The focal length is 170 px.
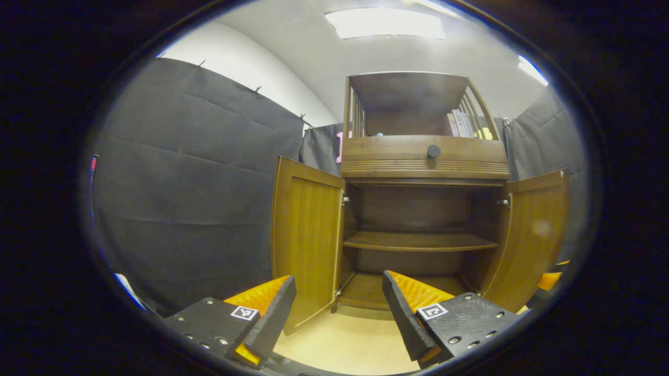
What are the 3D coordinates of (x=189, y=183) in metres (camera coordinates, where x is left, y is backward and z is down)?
(0.791, -0.665, -0.046)

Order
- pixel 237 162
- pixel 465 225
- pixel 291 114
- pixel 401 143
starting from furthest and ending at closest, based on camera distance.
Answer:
pixel 291 114 > pixel 237 162 > pixel 465 225 > pixel 401 143

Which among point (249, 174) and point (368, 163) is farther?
point (249, 174)

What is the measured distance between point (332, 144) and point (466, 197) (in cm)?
121.7

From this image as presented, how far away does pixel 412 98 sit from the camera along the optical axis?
0.675 metres

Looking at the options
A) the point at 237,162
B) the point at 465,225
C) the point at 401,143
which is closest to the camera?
the point at 401,143

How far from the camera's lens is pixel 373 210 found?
31.89 inches

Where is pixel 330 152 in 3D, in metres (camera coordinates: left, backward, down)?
(0.033, -1.493, -0.398)

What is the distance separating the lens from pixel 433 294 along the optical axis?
8.4 centimetres

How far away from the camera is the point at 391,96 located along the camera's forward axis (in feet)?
2.316

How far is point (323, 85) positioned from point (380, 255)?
2804 millimetres

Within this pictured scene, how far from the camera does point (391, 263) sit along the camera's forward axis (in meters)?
0.742

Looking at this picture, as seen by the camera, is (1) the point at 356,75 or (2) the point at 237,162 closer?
(1) the point at 356,75

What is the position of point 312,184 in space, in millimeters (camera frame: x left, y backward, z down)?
(51, -393, -19)

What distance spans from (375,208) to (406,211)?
16.2 centimetres

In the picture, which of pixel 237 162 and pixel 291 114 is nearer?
pixel 237 162

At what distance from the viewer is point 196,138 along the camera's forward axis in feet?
2.250

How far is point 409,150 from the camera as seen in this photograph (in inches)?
17.05

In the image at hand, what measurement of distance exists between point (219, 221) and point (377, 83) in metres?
1.213

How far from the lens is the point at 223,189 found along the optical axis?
86.7 cm

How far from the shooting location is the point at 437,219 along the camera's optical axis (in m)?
0.711

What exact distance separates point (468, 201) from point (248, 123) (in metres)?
1.534

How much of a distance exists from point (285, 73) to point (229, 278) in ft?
8.447
